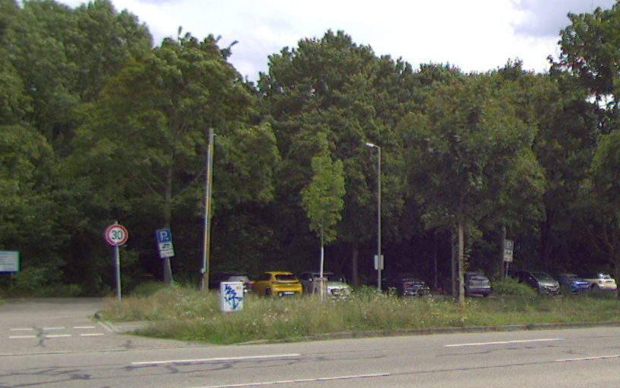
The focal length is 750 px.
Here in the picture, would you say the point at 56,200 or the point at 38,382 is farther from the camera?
the point at 56,200

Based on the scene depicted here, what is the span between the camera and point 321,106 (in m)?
52.7

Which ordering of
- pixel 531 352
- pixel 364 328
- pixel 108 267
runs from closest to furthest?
pixel 531 352 → pixel 364 328 → pixel 108 267

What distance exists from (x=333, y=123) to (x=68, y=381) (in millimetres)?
33238

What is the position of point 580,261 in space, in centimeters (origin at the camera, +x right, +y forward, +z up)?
(2070, 5477, -490)

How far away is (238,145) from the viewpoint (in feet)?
125

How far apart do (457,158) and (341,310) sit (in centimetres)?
500

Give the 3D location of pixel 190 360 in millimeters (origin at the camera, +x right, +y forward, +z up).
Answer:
(-1863, 12386, -2560)

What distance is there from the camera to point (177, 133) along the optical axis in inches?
1463

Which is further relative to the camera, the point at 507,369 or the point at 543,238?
the point at 543,238

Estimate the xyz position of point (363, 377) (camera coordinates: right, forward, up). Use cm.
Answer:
(68, 943, -223)

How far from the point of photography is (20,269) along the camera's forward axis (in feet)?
133

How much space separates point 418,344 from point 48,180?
110 ft

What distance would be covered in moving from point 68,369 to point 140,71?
87.7ft

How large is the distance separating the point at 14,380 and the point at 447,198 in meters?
13.4

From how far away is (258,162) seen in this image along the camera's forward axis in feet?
134

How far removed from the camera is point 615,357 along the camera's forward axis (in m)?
11.0

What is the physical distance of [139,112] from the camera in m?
36.0

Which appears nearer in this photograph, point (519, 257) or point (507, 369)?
point (507, 369)

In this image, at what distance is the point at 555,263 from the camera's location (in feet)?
174

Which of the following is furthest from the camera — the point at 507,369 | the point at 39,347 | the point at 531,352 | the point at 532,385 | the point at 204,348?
the point at 39,347

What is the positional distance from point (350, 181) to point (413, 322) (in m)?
22.2

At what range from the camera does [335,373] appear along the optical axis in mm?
10101
